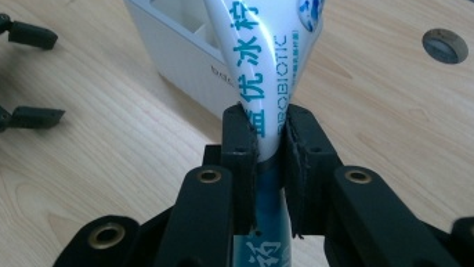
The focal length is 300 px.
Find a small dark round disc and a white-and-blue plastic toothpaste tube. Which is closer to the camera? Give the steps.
Small dark round disc: at (445, 44), depth ≈ 33.5 cm
White-and-blue plastic toothpaste tube: at (260, 53), depth ≈ 8.2 cm
Depths: 8.2 < 33.5
Answer: white-and-blue plastic toothpaste tube
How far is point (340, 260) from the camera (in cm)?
6.9
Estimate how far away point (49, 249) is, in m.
0.24
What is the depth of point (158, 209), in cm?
25.6
